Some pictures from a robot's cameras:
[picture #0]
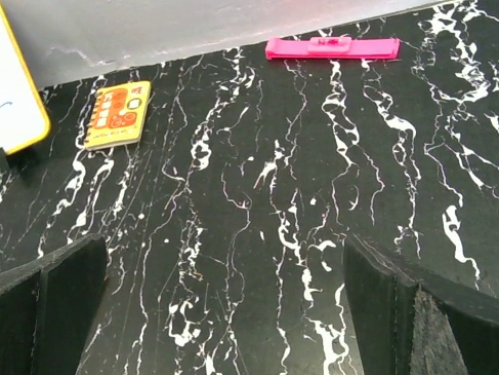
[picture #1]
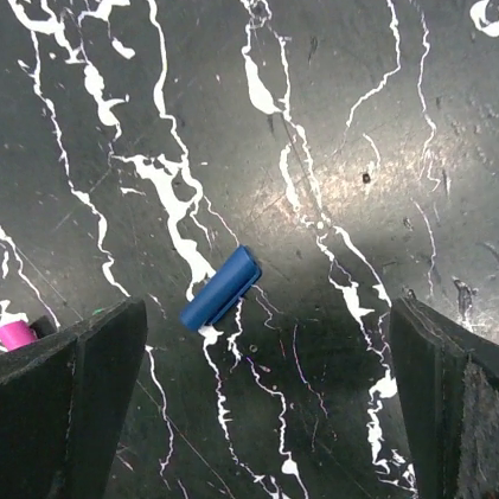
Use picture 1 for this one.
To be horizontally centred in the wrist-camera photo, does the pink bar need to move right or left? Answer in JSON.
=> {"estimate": "right"}
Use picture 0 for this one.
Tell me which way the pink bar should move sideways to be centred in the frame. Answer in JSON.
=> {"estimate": "left"}
